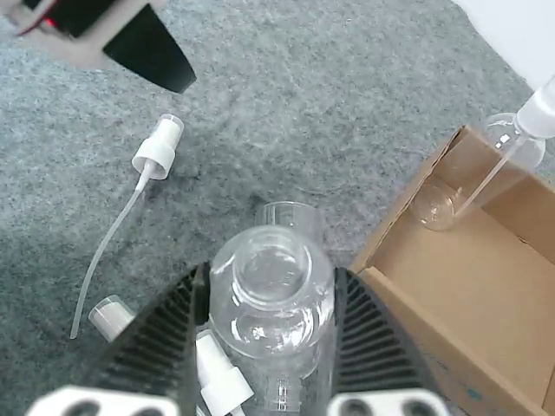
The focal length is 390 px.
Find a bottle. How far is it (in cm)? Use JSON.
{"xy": [482, 166], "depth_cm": 26.6}
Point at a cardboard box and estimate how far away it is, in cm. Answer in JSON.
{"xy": [469, 288], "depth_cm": 29.5}
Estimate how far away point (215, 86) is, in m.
0.295
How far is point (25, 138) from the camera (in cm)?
24.4
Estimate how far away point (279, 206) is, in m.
0.264
